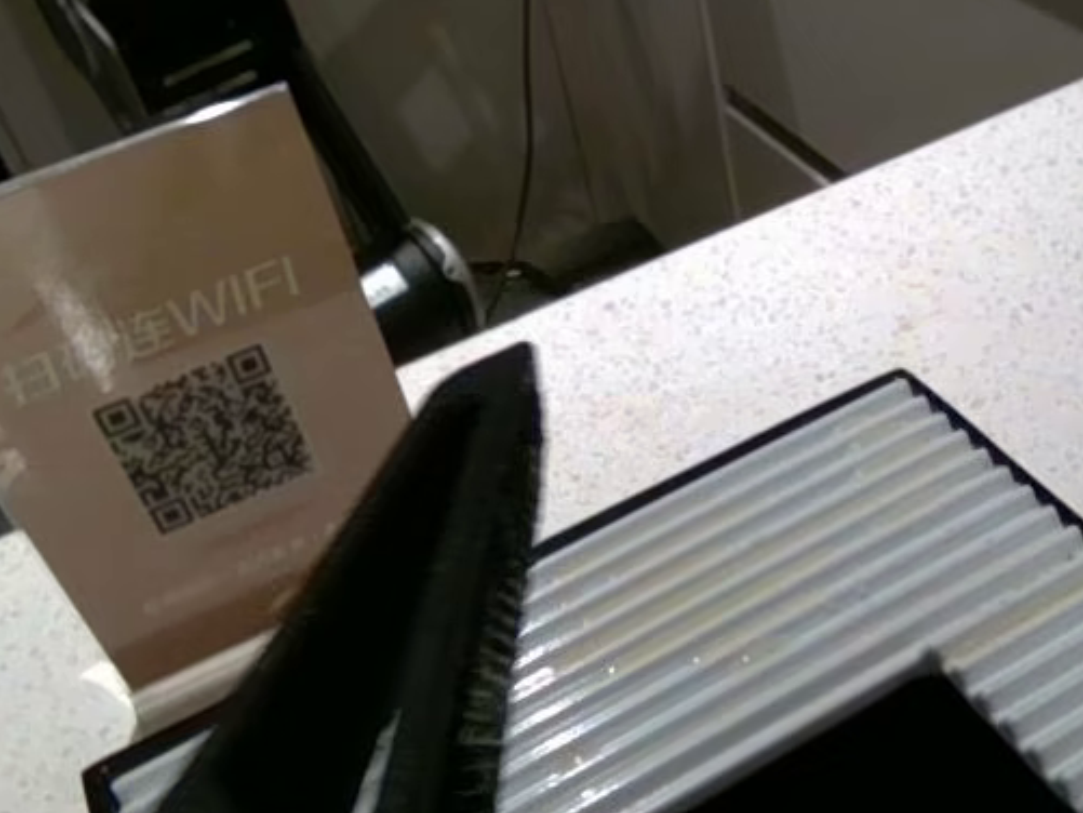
Width-wise, the QR-code sign comes in at 44 millimeters.
The QR-code sign appears at a camera distance of 365 millimeters.
